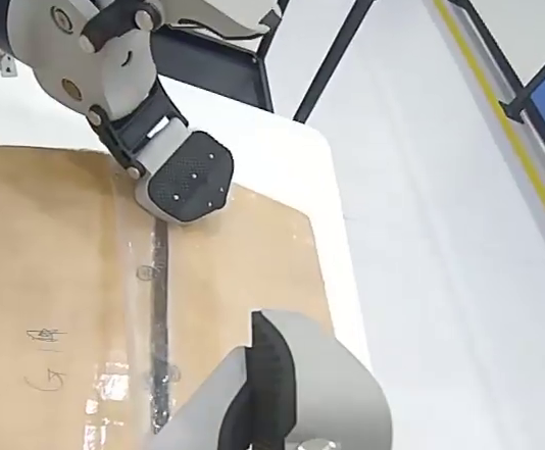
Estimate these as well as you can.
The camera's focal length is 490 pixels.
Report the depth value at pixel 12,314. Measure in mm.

~229 millimeters.

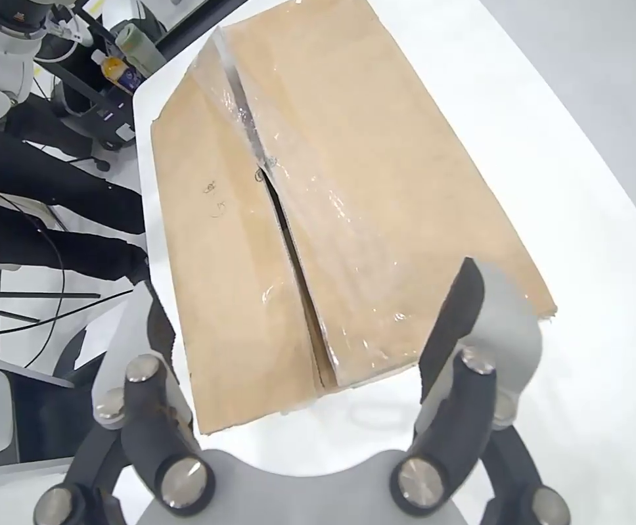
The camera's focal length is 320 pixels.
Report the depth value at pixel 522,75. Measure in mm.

~344 millimeters.

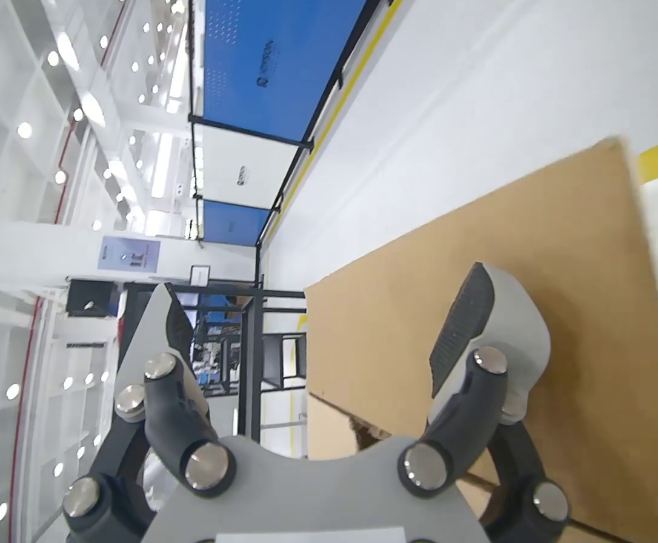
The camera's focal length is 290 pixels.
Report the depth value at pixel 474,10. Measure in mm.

~1088 millimeters.

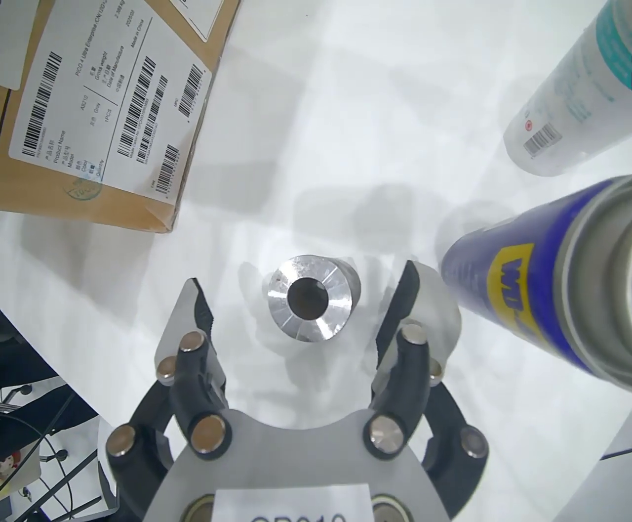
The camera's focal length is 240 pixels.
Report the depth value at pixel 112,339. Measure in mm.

~218 millimeters.

